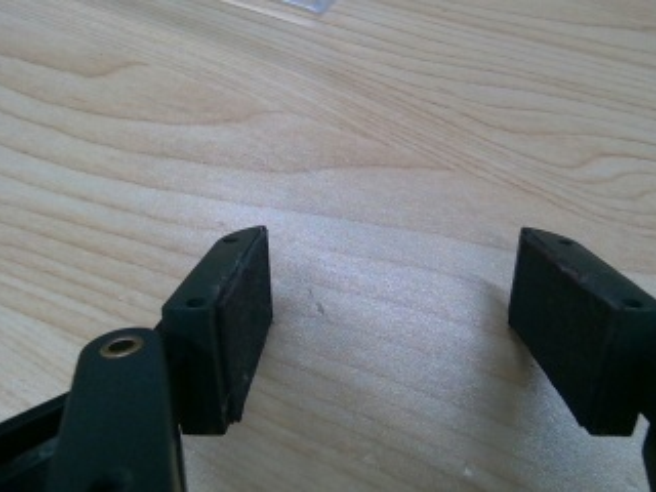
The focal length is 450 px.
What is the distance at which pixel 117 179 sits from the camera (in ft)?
0.431

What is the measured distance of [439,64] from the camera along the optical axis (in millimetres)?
149

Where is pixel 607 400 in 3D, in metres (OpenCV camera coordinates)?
(0.044, 0.024, 0.066)

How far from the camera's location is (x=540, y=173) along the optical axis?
0.126 meters

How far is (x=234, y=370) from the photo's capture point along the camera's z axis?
73mm

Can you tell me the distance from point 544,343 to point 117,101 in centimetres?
14.1

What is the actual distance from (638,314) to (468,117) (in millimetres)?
91

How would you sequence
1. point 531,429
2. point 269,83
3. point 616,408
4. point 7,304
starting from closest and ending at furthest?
point 616,408 < point 531,429 < point 7,304 < point 269,83

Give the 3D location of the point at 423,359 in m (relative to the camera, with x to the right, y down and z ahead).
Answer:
(0.022, 0.026, 0.102)

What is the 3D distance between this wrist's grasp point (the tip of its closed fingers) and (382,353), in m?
0.021

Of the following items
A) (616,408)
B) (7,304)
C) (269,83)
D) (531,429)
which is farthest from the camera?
(269,83)

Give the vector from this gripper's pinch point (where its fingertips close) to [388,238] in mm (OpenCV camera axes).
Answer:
(0, -8, 7)

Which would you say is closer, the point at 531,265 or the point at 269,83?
the point at 531,265

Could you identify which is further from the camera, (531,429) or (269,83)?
(269,83)

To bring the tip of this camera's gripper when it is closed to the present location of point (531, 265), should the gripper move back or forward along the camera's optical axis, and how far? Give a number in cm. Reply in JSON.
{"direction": "back", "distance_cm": 2.8}

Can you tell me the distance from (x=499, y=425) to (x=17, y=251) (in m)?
0.127

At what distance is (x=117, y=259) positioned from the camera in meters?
0.119

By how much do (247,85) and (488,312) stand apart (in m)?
0.104

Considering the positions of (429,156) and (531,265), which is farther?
(429,156)

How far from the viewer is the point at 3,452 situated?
6.3 cm

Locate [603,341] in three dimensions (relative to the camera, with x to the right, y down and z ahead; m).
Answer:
(0.042, 0.014, 0.064)

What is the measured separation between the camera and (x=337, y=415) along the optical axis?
0.098 metres

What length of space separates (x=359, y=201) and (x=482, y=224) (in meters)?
0.034

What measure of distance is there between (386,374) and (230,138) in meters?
0.083

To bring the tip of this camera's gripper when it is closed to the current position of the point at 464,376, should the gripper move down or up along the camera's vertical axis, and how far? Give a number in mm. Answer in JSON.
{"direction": "down", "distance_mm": 23}

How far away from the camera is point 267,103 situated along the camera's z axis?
14.4cm

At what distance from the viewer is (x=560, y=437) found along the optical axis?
9.2 cm
